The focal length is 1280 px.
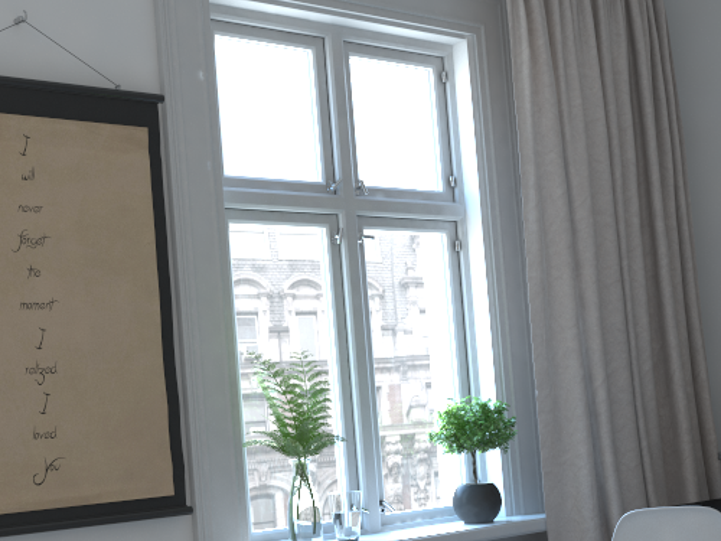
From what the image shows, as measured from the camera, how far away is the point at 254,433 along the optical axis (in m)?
3.73

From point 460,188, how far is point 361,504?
4.00 ft

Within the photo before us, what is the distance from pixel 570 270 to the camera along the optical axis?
416cm

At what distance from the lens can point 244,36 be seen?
12.8ft

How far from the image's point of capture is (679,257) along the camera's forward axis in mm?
4560

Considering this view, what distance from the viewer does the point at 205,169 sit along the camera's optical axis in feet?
11.8

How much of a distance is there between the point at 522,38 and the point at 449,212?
0.60 meters

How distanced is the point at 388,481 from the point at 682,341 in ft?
3.96

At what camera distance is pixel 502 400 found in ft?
14.0

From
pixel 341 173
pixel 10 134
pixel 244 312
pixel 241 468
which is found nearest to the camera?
pixel 10 134

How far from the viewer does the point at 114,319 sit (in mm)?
3301

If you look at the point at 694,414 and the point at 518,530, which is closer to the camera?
the point at 518,530

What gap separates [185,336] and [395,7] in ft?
4.45

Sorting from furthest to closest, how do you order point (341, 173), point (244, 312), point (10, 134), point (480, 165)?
point (480, 165)
point (341, 173)
point (244, 312)
point (10, 134)

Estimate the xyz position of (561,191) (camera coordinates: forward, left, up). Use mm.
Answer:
(4193, -645, 251)

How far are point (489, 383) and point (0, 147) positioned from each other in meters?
1.84

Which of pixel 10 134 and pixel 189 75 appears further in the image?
pixel 189 75

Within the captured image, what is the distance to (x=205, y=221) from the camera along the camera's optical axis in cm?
356

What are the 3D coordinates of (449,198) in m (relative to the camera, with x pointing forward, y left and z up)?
(4.37, -0.30, 0.24)

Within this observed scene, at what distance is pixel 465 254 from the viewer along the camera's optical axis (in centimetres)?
434

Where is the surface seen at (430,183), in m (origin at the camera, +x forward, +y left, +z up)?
(4.35, -0.23, 0.29)

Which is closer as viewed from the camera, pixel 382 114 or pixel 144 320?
pixel 144 320

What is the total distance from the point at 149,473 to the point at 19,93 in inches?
40.2
